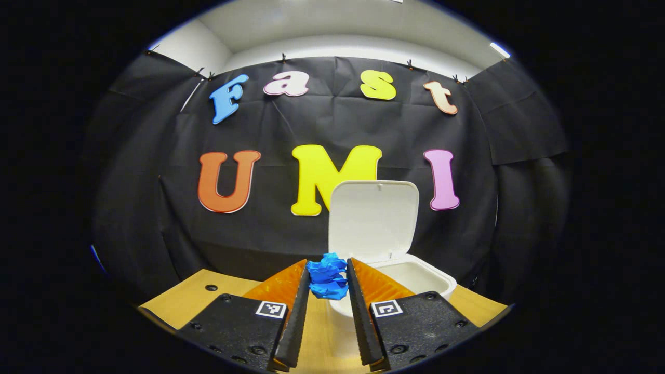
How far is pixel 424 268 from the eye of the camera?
0.265 m

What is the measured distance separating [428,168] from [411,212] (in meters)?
0.423

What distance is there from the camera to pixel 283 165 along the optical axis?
0.636 meters

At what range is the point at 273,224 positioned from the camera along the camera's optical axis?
1.961 ft

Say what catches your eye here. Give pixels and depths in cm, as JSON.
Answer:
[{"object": "white bin", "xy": [415, 277], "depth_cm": 28.1}, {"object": "blue crumpled paper", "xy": [326, 276], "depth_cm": 12.0}]

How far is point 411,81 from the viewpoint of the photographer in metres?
0.681

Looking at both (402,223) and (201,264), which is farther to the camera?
(201,264)

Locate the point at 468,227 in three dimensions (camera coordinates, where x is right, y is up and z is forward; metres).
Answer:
(0.640, -0.193, 0.553)

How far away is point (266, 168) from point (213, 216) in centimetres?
32.9

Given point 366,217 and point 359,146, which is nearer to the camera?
point 366,217

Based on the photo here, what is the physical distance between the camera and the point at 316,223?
61.7cm

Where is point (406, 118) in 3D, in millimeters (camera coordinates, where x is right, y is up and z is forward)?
(375, 405, 687)

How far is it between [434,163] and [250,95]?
0.970 m

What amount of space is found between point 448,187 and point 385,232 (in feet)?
1.660

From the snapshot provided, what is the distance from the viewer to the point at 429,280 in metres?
0.238

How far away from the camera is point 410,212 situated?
340 millimetres

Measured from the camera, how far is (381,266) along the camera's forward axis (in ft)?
1.050

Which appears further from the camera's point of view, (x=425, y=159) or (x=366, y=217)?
(x=425, y=159)
